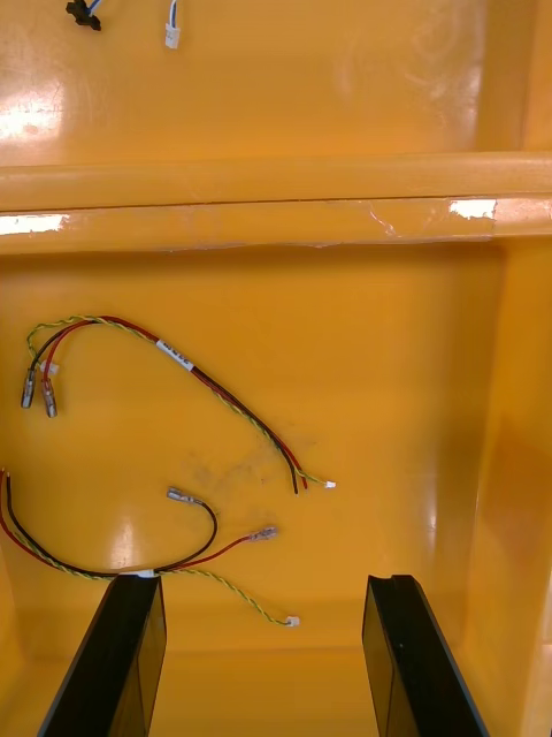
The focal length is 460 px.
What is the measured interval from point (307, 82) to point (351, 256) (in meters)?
0.084

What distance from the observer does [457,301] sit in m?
0.244

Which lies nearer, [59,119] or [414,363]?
[59,119]

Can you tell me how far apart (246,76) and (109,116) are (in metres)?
0.068

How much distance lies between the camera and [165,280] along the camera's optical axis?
9.33 inches

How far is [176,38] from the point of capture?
207 mm

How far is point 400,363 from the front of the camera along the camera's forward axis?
0.830 feet

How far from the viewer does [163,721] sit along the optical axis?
270mm

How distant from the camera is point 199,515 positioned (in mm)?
277

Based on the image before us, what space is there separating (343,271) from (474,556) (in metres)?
0.199

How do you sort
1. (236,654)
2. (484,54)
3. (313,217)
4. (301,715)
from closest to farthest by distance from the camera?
(313,217)
(484,54)
(301,715)
(236,654)

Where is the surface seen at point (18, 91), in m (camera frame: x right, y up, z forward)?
(-0.117, 0.130, 0.212)

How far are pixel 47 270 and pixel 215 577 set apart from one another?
0.209 metres

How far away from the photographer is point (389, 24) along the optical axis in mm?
208

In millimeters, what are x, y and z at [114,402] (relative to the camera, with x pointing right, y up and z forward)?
(-85, -19, 255)

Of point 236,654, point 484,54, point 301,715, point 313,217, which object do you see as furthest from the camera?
point 236,654

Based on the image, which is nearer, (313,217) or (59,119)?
(313,217)

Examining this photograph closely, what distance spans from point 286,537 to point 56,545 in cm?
14.4

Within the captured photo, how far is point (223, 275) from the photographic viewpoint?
0.777 ft

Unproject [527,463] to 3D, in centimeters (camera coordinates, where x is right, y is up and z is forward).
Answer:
(13.2, -4.8, 22.9)

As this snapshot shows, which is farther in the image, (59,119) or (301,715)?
(301,715)

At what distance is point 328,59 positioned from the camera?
0.693ft

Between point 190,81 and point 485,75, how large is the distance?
14.1 cm
